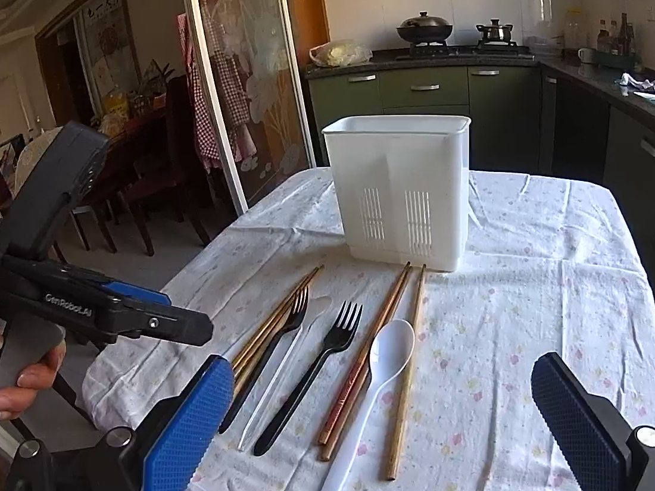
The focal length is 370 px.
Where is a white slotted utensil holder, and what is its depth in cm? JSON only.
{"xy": [402, 188], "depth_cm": 35.6}
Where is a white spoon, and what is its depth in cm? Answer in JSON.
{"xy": [376, 390], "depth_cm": 28.5}
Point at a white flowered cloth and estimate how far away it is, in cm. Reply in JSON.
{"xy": [530, 342], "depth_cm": 30.4}
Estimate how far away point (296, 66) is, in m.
1.748
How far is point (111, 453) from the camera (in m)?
0.060
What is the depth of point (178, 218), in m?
2.341
